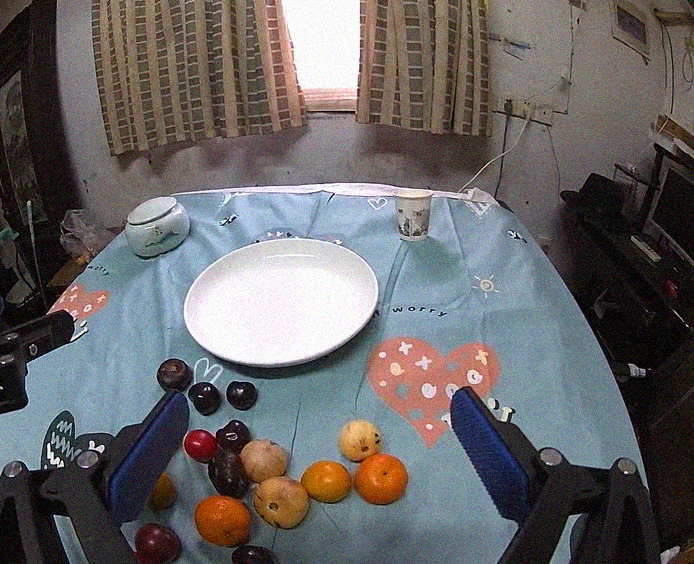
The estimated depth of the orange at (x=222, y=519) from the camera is 6.9 inches.
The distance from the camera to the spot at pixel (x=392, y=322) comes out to 15.7 inches.
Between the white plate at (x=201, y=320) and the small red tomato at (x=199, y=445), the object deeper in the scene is the white plate.
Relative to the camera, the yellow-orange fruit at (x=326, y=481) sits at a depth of 8.5 inches.
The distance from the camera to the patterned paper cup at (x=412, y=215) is 20.7 inches.
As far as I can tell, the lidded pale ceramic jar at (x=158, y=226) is 19.8 inches from the camera.
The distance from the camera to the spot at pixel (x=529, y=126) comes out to 38.6 inches.
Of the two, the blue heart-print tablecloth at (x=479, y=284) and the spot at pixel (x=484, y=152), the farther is the spot at pixel (x=484, y=152).
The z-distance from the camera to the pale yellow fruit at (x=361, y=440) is 9.7 inches.
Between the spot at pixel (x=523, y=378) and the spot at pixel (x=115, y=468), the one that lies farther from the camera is the spot at pixel (x=523, y=378).
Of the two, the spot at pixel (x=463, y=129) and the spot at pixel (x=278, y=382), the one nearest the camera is the spot at pixel (x=278, y=382).
